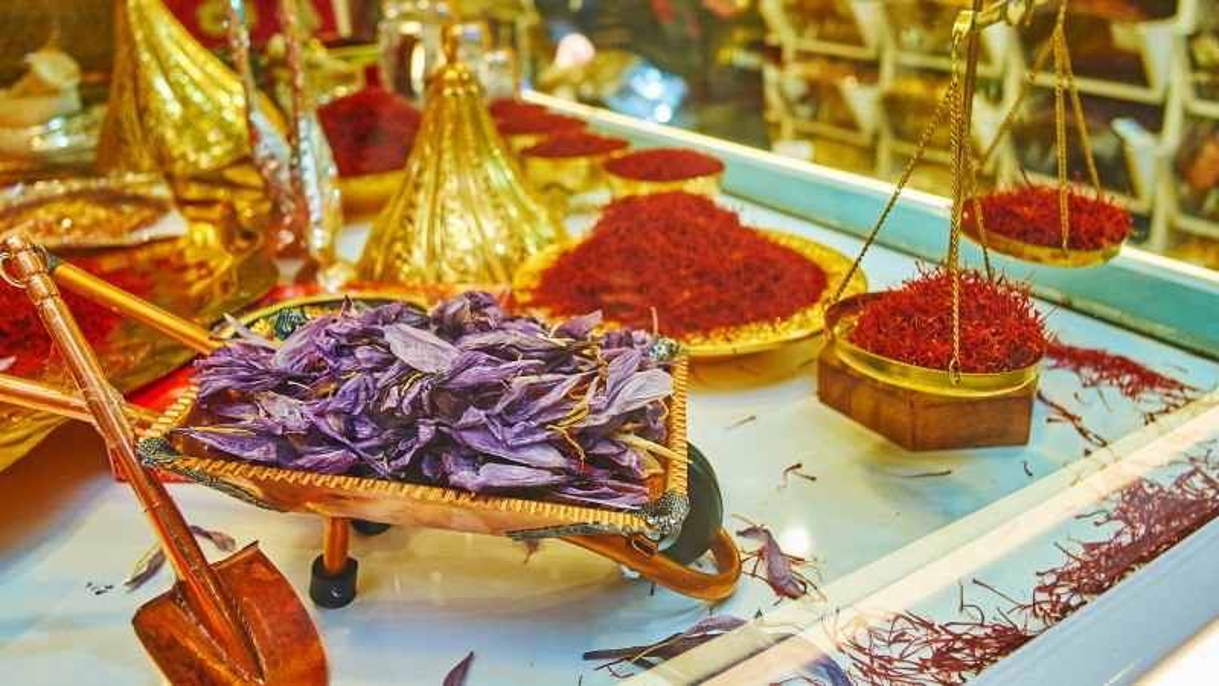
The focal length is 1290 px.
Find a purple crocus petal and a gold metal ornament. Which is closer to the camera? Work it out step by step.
Purple crocus petal: at (672, 641), depth ≈ 41.1 cm
Gold metal ornament: at (457, 195), depth ≈ 63.0 cm
Compare the depths: 41.1 < 63.0
Closer to the camera: purple crocus petal
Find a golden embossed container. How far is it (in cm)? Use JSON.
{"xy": [663, 173], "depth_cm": 70.0}
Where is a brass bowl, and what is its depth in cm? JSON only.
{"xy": [723, 336], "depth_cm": 53.4}
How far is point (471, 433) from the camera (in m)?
0.39
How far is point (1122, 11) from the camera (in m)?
0.76
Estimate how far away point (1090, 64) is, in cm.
80.3
